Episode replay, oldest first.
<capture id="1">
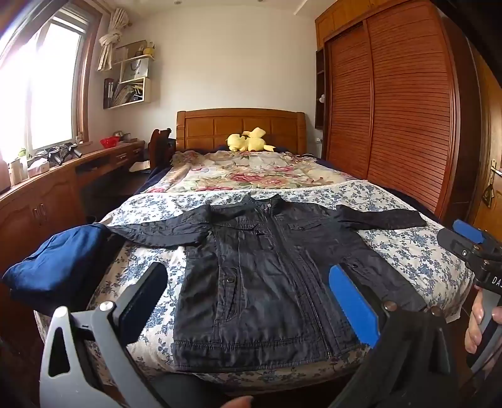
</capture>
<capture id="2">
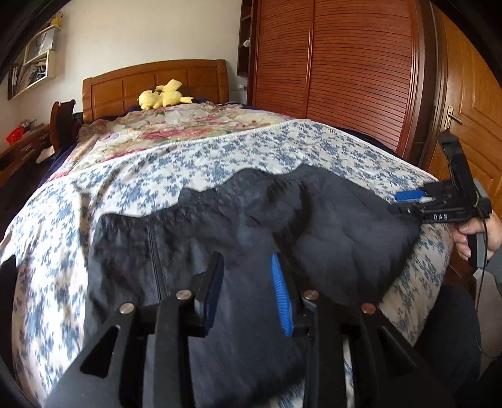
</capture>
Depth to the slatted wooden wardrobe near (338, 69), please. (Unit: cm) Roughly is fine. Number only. 79
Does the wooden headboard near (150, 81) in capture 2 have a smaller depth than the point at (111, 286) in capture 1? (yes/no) No
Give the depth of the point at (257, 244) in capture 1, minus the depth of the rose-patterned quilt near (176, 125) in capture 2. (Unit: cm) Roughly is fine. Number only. -50
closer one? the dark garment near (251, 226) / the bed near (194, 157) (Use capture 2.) dark garment
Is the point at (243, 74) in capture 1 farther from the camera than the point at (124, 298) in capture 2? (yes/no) Yes
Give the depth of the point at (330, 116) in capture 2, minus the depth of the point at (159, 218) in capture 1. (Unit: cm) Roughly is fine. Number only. 29
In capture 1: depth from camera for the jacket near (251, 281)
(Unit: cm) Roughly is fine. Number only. 39
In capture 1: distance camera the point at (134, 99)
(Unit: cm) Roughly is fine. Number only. 158
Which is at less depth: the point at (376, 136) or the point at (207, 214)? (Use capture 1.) point at (207, 214)
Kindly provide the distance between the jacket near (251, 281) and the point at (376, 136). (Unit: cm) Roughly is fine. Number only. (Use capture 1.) 130
